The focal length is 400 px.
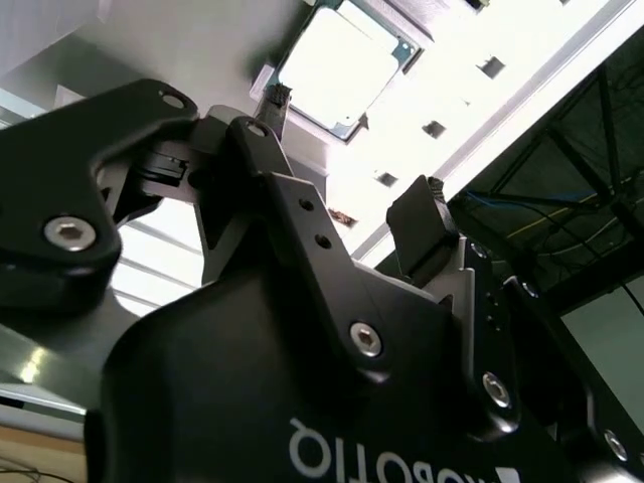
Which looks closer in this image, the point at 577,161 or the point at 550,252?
the point at 577,161

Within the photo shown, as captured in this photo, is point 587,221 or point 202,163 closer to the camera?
point 202,163

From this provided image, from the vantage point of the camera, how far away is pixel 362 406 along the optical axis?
0.222 feet

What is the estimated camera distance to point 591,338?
110.5cm

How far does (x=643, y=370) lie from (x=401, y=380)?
1265 mm

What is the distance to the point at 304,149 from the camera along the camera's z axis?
0.222m

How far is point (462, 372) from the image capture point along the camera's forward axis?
0.257ft

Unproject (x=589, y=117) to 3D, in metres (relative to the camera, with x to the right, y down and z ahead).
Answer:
(0.732, -0.334, 1.070)

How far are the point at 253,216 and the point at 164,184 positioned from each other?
0.029 meters

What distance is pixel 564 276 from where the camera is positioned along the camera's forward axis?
150.8 centimetres

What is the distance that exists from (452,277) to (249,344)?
2.59 inches

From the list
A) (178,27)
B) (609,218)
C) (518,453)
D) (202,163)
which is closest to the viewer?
(518,453)

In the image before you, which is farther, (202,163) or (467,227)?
(467,227)

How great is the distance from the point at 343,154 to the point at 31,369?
0.619ft

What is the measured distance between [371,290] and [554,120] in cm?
120.8

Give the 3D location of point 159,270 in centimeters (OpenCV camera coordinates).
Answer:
(-12.1, 2.3, 30.0)

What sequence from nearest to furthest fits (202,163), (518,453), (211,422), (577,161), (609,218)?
(211,422)
(518,453)
(202,163)
(577,161)
(609,218)

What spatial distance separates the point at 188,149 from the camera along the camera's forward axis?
0.102 m

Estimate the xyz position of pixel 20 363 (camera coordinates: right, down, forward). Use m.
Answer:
(-0.045, 0.019, 0.060)

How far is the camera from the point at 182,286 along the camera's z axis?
1.042 feet

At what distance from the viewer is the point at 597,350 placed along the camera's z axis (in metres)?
1.086

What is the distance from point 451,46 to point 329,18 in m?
0.061

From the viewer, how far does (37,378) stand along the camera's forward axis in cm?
6.0
